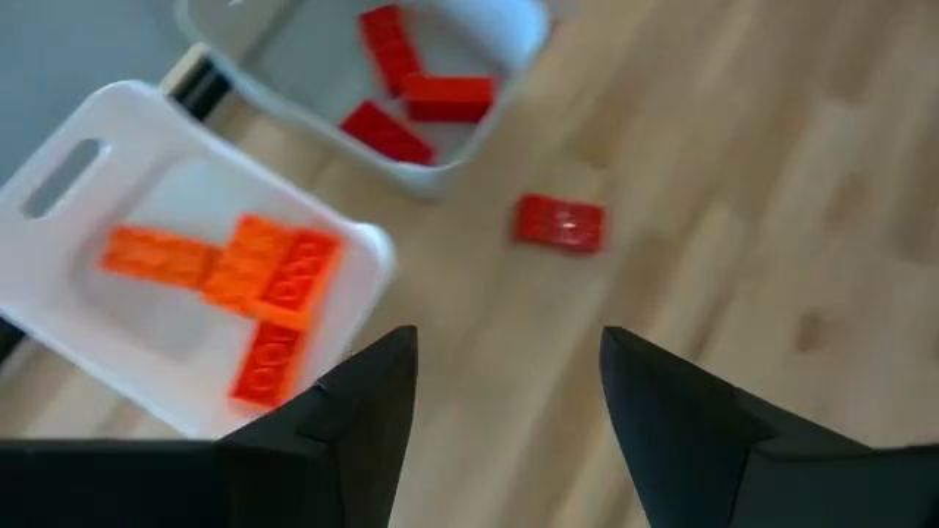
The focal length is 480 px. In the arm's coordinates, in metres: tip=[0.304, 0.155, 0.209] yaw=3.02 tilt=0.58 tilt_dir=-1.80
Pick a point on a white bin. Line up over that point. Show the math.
White bin: pixel (167, 178)
Going straight down, the gripper lands at: (466, 371)
Error right in the image ≈ -0.208 m
Error up in the image ≈ 0.131 m
Image right, in the arm's axes = (cos(yaw), sin(yaw)) = (cos(3.02), sin(3.02)) = (-0.993, 0.121)
Image up, in the arm's axes = (-sin(yaw), cos(yaw)) = (-0.121, -0.993)
Move = error right × image right + error up × image up = -0.208 × (-0.993, 0.121) + 0.131 × (-0.121, -0.993) = (0.191, -0.155) m
Goal = tip + move = (0.304, 0.155) + (0.191, -0.155) = (0.495, 0.000) m
Distance to move = √(0.191² + (-0.155)²) = 0.246 m
Already lined up (within 0.02 m)? 0.246 ≥ 0.02, so no
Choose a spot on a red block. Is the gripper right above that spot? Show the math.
Red block: pixel (555, 222)
Going straight down, the gripper lands at: (466, 371)
Error right in the image ≈ 0.062 m
Error up in the image ≈ 0.102 m
Image right, in the arm's axes = (cos(yaw), sin(yaw)) = (cos(3.02), sin(3.02)) = (-0.993, 0.121)
Image up, in the arm's axes = (-sin(yaw), cos(yaw)) = (-0.121, -0.993)
Move = error right × image right + error up × image up = 0.062 × (-0.993, 0.121) + 0.102 × (-0.121, -0.993) = (-0.074, -0.094) m
Goal = tip + move = (0.304, 0.155) + (-0.074, -0.094) = (0.230, 0.061) m
Distance to move = √((-0.074)² + (-0.094)²) = 0.120 m
Lined up (within 0.02 m)? 0.120 ≥ 0.02, so no
